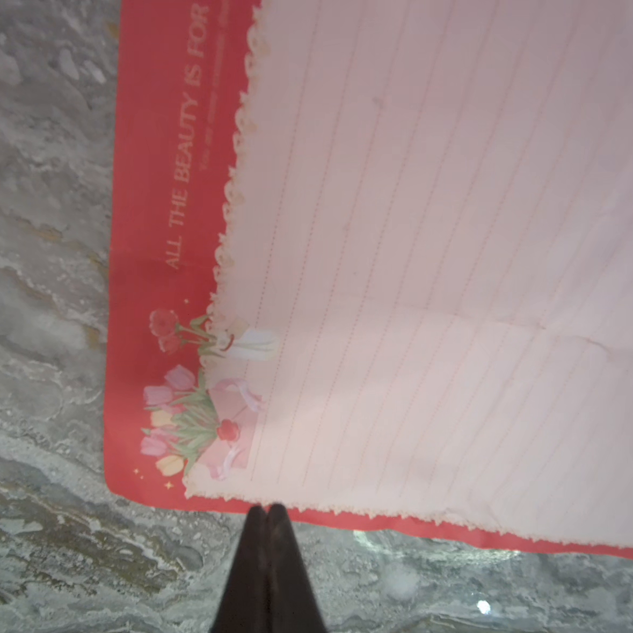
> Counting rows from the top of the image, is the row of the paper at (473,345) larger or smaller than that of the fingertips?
smaller
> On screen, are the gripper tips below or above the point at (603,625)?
above
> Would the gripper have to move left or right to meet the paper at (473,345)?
right
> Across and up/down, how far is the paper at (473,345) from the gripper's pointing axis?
6.3 centimetres to the right; 3.1 centimetres up
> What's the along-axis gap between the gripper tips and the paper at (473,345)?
about 3.2 centimetres
